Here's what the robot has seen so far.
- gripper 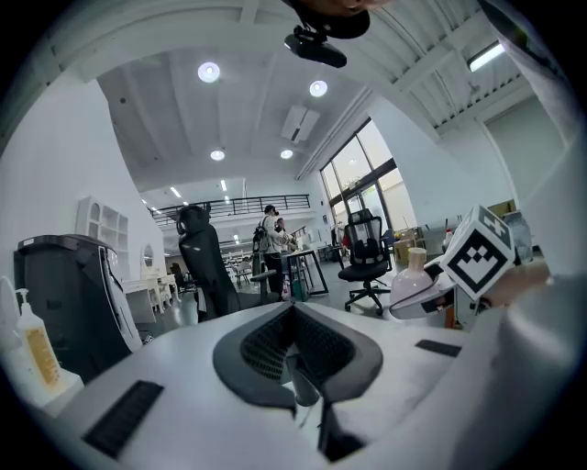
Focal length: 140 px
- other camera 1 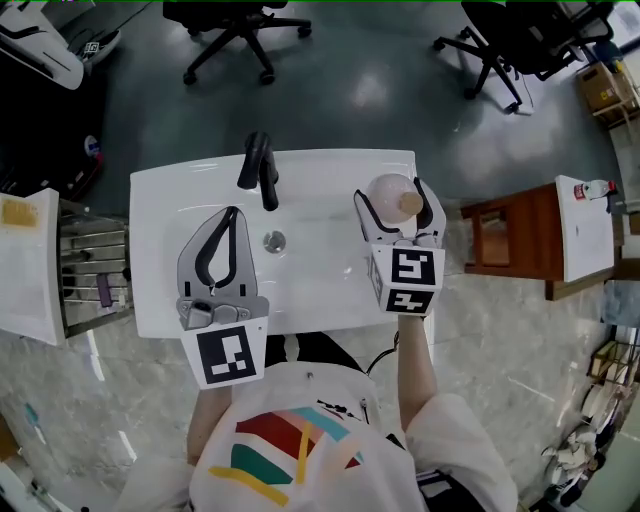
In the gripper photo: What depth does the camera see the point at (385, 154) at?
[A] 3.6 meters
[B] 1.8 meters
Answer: [A]
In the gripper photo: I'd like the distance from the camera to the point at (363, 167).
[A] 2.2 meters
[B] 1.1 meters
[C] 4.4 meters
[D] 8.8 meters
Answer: [C]
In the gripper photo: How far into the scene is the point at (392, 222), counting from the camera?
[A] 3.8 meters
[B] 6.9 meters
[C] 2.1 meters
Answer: [A]
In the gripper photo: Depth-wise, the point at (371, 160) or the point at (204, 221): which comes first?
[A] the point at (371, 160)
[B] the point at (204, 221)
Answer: [B]
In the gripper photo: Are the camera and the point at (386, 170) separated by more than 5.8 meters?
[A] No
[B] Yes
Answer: [A]
